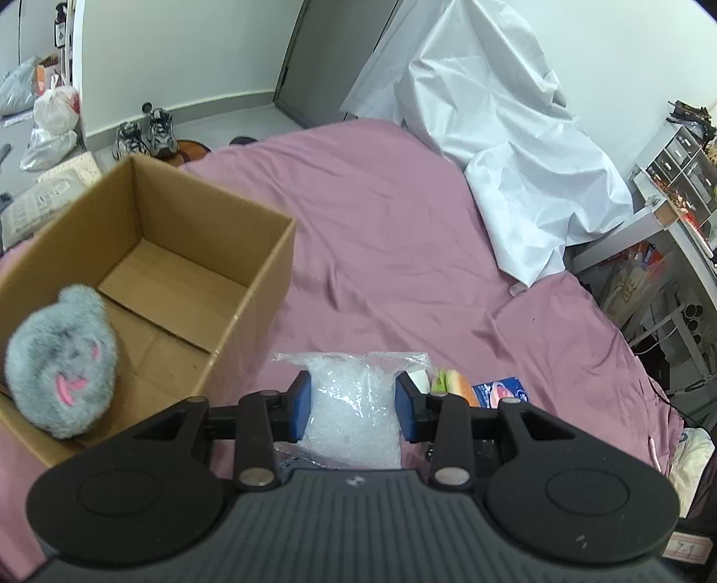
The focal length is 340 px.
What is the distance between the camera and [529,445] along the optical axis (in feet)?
0.216

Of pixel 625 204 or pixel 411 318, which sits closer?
pixel 411 318

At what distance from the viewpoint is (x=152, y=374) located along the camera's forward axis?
0.208m

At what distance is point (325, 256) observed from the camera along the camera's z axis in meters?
0.313

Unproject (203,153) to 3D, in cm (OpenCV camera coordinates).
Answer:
(-54.7, -52.9, 103.6)

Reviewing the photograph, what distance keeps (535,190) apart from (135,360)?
685 millimetres

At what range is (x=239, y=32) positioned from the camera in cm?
95.1

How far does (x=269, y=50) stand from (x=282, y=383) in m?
1.486

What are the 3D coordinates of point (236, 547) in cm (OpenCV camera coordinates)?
(-1.9, 4.0, 4.0)

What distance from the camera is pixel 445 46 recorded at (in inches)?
19.61

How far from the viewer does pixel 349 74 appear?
43.16 inches

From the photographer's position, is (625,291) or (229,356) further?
(625,291)

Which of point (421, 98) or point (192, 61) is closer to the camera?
point (421, 98)

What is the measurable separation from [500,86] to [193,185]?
0.712 meters

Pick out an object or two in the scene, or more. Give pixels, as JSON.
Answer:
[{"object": "grey plush toy", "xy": [61, 363]}, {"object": "cardboard box", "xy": [251, 287]}]

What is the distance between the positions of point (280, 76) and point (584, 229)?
144.2 centimetres

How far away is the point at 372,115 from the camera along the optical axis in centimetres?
69.8

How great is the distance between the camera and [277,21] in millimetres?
1014
